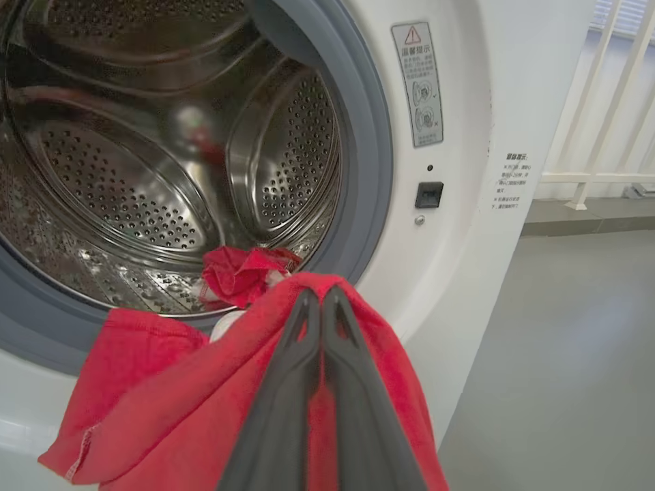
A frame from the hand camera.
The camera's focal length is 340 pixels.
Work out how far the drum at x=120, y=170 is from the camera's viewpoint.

45.8 cm

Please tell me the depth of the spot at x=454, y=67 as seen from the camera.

21.4 cm

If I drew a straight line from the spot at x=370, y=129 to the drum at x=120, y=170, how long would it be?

39.8 cm

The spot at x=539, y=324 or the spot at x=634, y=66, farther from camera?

the spot at x=634, y=66

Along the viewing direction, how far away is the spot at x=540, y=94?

22.7 cm

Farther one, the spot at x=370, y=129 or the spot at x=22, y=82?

the spot at x=22, y=82

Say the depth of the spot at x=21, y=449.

24.5 cm

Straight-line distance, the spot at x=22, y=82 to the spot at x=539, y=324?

105.0 cm

